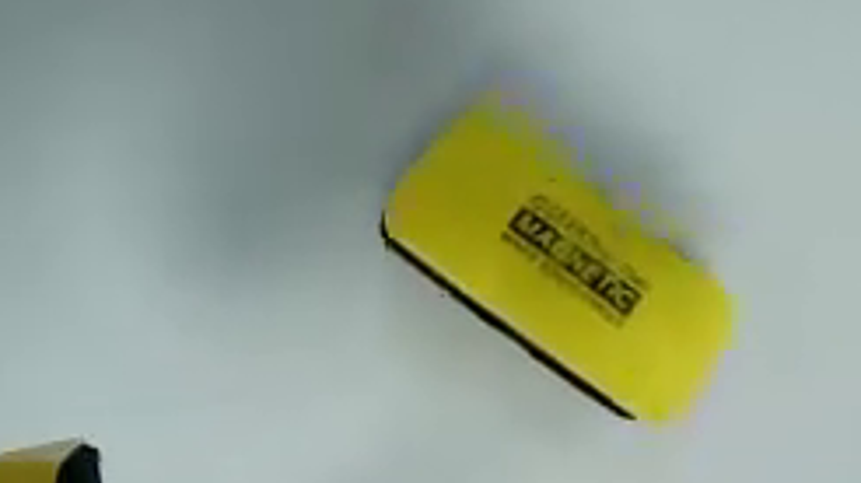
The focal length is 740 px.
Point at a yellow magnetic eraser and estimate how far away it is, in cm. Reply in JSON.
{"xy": [495, 215], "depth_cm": 21.6}
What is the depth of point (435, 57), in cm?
25.3
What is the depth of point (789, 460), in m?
0.239
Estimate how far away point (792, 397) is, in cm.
24.6
